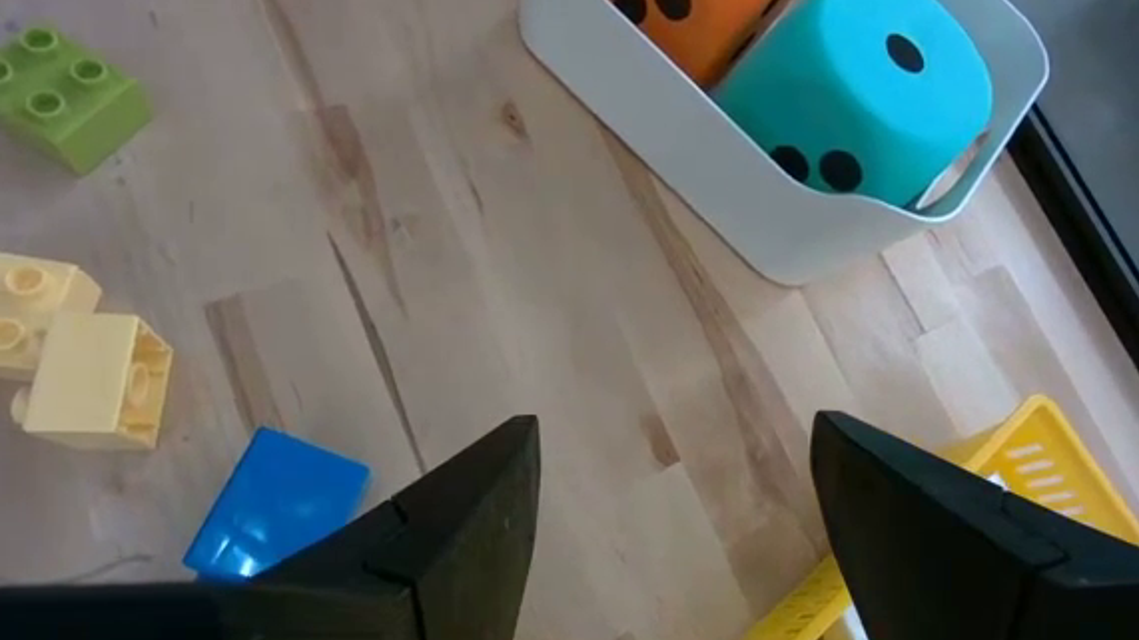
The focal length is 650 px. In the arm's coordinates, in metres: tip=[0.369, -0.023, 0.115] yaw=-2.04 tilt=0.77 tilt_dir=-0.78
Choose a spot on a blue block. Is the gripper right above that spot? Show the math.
Blue block: at (274, 507)
Spot straight below the gripper: (558, 519)
Offset right in the picture: about -0.082 m
Offset up in the picture: about -0.002 m
Picture right, in the arm's axes = (cos(yaw), sin(yaw)) = (cos(-2.04), sin(-2.04)) = (-0.452, -0.892)
Picture up, in the arm's axes = (-sin(yaw), cos(yaw)) = (0.892, -0.452)
Move = offset right * picture right + offset up * picture up = -0.082 * (-0.452, -0.892) + (-0.002) * (0.892, -0.452) = (0.035, 0.074) m
New position = tip + move = (0.369, -0.023) + (0.035, 0.074) = (0.404, 0.051) m
Distance to move = sqrt(0.035^2 + 0.074^2) = 0.082 m
Lined up (within 0.02 m)? 0.082 >= 0.02, so no
